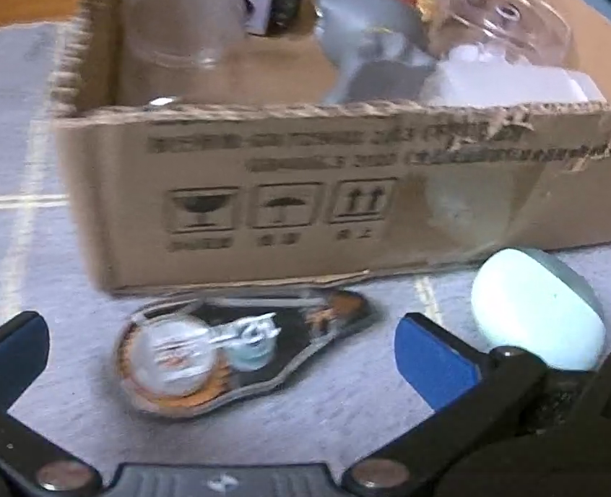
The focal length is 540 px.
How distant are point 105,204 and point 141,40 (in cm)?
10.4

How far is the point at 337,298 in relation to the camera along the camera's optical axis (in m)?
0.182

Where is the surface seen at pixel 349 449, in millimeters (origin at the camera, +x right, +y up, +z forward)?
(15, -63, 161)

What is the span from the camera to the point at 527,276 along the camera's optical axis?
0.189 metres

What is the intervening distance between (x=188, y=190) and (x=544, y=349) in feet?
0.430

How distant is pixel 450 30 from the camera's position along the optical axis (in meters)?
0.282

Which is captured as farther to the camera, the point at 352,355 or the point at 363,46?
the point at 363,46

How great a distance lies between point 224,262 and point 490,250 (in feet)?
0.341

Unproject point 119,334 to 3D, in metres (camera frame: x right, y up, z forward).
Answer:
(-0.057, -0.028, 0.161)

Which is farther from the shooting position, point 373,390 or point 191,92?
point 191,92

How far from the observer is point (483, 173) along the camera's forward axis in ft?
0.544

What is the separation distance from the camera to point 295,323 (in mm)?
174

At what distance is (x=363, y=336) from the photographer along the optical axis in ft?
0.613

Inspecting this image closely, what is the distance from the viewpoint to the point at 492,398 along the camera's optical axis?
0.084 metres

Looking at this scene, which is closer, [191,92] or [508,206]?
[508,206]

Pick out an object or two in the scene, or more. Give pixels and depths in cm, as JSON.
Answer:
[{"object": "pale blue egg-shaped case", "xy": [536, 318], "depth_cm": 17.9}, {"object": "cardboard box", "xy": [301, 203], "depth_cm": 15.7}]

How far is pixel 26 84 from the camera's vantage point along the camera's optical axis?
9.33 inches

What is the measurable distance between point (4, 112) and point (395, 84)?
18.0 cm
